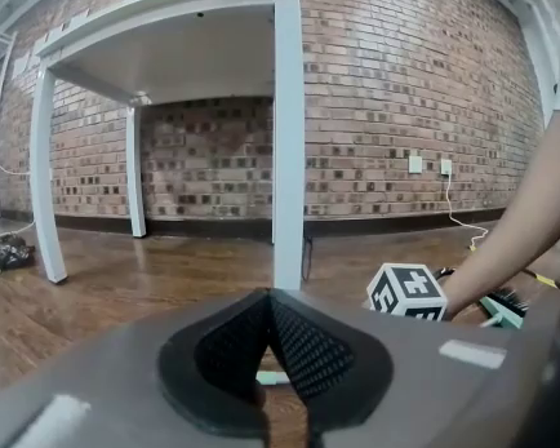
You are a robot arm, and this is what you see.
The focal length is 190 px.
Q: depth from camera for the point at (213,209)
Roughly is fine.
A: Looks like 93 centimetres.
Q: Estimate the camera's range to the point at (346,298). Roughly is fine.
A: I'd say 51 centimetres.
Q: What distance separates the point at (100,278) from the camera? Roughly is fine.
A: 50 centimetres or so.
Q: How far is the point at (236,133) from me, looking through this camera? Roughly is fine.
A: Estimated at 84 centimetres.
Q: From this vantage point, how far off is the point at (263,155)? Roughly is fine.
A: Close to 88 centimetres.
Q: So how far away from us is the point at (177,83) in this picture? Roughly is fine.
A: It's 60 centimetres away.
Q: How far are the point at (236,133) and the point at (177,83) from each other? Roughly is fine.
A: Straight line: 35 centimetres.
Q: What's the as-the-crow-flies distance from the point at (100,278) to the point at (263,155)? Roughly is fine.
A: My estimate is 83 centimetres.
